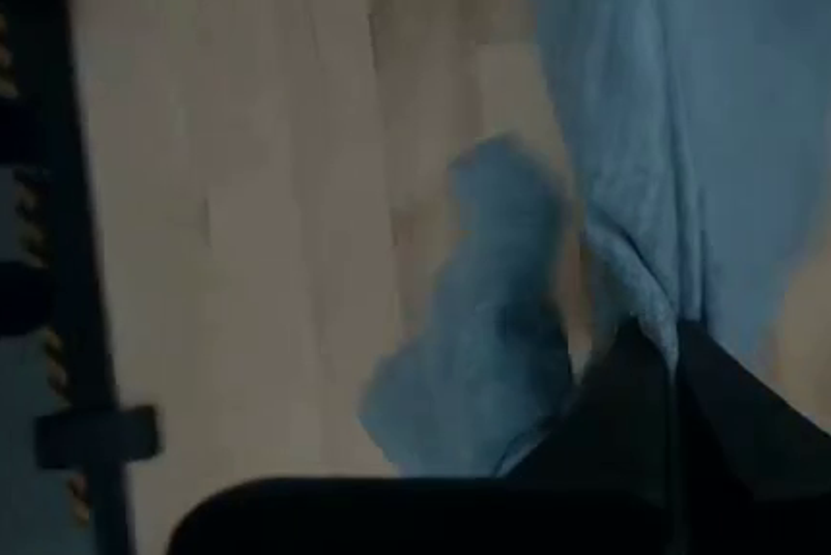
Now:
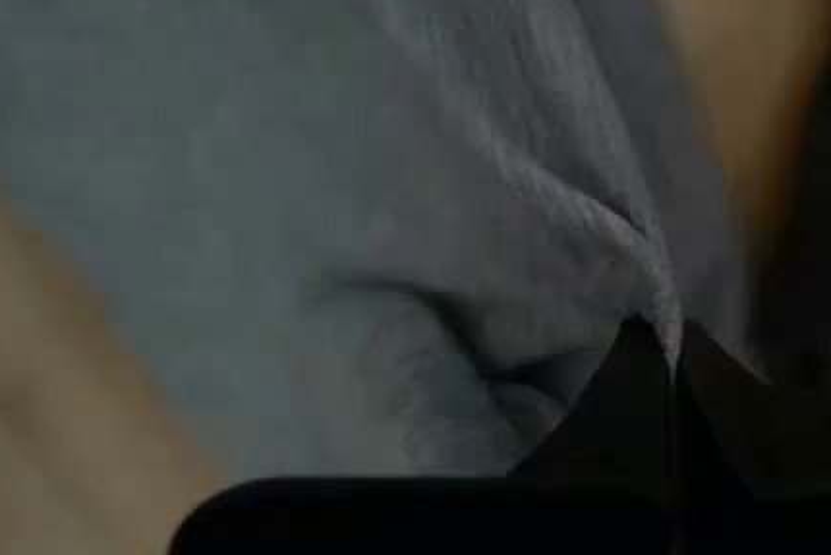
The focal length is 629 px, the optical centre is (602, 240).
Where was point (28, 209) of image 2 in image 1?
[493, 96]
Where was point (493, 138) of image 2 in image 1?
[785, 160]
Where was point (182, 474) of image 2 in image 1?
[492, 295]
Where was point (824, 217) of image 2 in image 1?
out of view
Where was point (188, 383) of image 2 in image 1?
[527, 237]
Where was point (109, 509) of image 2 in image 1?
[436, 299]
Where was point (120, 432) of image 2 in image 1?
[470, 251]
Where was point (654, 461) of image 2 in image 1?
on the gripper
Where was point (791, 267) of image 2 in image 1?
out of view
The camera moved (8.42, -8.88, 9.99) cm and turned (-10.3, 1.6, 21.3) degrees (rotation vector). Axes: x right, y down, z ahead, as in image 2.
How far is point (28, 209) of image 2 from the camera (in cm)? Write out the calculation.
Match in image 1: (493, 96)
Lens distortion: too large to triangulate
Depth: about 19.3 cm
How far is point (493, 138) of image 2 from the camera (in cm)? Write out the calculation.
Match in image 1: (785, 160)
Lens distortion: small
Corrected for the turn = (785, 160) rotated by (10.3, -1.6, -21.3) degrees = (710, -17)
Disparity in x = 710 - 493 = 217 px
Pixels from centre = 710 - 602 = 108 px
Depth = (focal length * move right - pixels from centre * move ahead) / disparity = (629 * 8.42 - 108 * 9.99) / 217 = (5296.18 - 1078.92) / 217 = 4217.26 / 217 = 19.4 cm
